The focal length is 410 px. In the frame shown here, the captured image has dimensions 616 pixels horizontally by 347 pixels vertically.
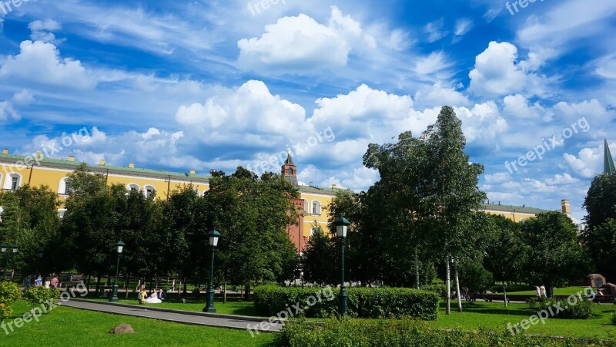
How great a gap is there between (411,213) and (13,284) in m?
20.6

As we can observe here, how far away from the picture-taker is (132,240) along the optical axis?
29.9 metres

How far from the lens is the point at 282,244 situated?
37281 mm

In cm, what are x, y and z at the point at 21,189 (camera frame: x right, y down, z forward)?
(-3691, 203, 5297)

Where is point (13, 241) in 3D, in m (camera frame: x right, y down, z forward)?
(-27.55, 6.37, 38.50)

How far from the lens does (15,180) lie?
200 feet

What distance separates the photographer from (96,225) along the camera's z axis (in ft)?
97.2

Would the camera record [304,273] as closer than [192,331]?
No

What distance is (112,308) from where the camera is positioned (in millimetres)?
19875

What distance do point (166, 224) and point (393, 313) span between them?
55.1 ft

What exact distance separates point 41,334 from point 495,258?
2592cm

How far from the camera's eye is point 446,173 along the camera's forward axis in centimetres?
2314

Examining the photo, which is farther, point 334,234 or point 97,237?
point 334,234

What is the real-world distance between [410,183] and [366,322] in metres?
15.0

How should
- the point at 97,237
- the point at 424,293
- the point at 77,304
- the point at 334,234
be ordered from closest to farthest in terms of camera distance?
the point at 424,293 < the point at 77,304 < the point at 97,237 < the point at 334,234

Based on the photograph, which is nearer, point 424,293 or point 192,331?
point 192,331

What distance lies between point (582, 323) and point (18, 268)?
3987 cm

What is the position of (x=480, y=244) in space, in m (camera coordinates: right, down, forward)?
(10.54, 4.34, 25.09)

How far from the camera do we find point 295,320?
36.9ft

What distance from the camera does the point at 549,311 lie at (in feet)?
67.5

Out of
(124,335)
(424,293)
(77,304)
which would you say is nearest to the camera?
(124,335)

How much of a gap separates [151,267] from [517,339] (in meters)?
25.6

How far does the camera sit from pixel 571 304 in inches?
784
